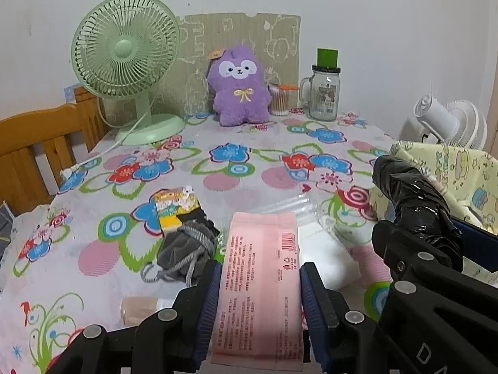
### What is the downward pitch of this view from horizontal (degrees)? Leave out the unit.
32

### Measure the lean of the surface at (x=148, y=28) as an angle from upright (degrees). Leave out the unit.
5

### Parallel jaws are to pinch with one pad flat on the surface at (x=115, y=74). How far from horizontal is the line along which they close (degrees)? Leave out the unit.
14

